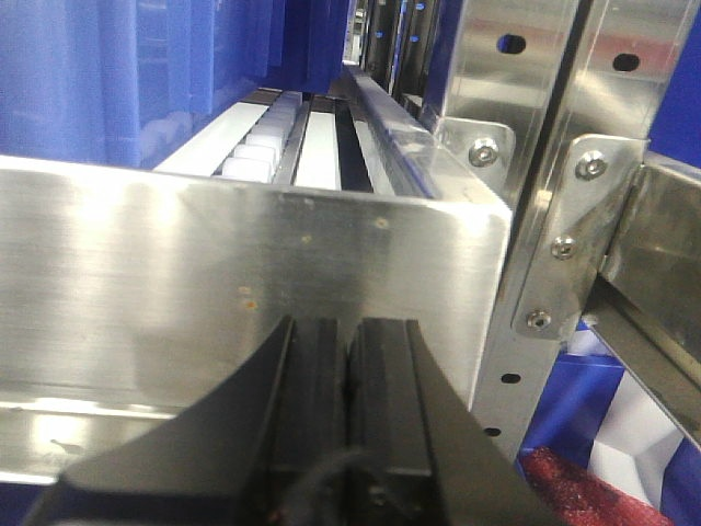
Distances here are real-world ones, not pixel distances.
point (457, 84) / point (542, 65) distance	3.9 cm.
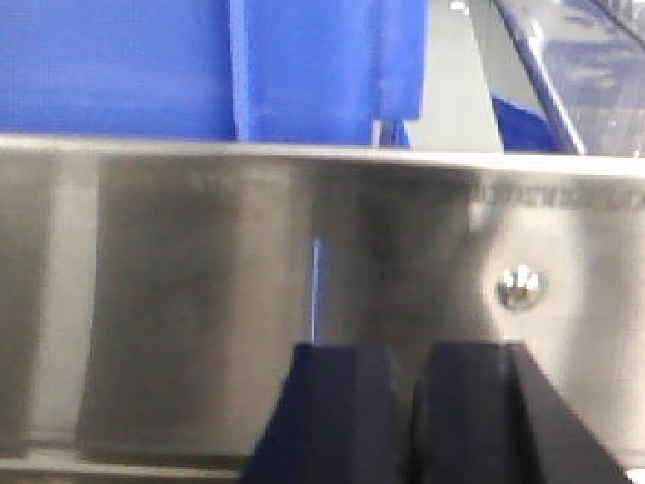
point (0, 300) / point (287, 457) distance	12.9 cm.
